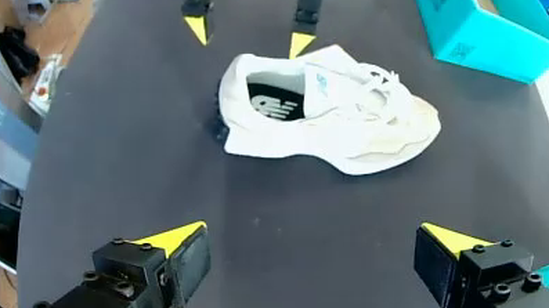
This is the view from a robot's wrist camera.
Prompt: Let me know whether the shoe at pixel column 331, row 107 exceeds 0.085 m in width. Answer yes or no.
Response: yes

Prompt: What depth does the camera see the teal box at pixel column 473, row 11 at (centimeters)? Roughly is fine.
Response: 39 cm

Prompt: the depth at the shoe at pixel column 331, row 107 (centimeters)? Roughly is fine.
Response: 30 cm

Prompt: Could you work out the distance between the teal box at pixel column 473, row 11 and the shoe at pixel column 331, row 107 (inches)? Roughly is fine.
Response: 12 in

